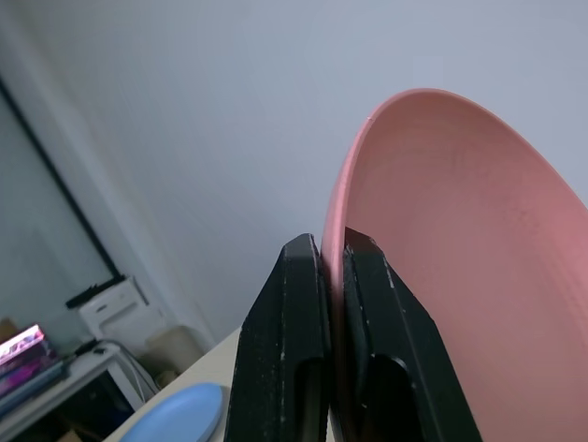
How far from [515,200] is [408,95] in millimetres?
95

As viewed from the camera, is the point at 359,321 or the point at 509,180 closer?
the point at 359,321

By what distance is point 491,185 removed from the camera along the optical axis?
18.2cm

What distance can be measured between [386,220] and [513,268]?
0.293ft

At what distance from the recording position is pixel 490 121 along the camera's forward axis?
17.7 cm

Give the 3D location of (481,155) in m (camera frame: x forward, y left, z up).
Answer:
(0.179, -0.091, 0.031)

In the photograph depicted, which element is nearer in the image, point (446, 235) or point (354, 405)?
point (354, 405)

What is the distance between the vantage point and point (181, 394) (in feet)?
2.20

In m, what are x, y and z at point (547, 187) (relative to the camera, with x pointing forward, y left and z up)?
(0.193, -0.132, 0.017)

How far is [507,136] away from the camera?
18.2cm

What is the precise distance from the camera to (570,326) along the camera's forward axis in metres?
0.17

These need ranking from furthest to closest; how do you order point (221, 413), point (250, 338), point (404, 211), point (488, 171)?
1. point (221, 413)
2. point (488, 171)
3. point (404, 211)
4. point (250, 338)

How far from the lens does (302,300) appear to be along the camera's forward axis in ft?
0.22

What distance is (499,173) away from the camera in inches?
7.26

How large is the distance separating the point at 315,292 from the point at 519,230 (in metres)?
0.16

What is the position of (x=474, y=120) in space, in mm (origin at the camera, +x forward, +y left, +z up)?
(172, -84, 47)

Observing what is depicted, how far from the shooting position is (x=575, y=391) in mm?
155

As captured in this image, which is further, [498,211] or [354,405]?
[498,211]

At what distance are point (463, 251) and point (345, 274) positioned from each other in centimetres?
10.6

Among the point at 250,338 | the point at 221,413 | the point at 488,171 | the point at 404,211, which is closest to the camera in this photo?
the point at 250,338

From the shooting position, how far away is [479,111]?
6.76 inches

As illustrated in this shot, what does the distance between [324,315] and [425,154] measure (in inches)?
4.39

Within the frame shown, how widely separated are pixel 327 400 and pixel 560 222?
0.19 meters
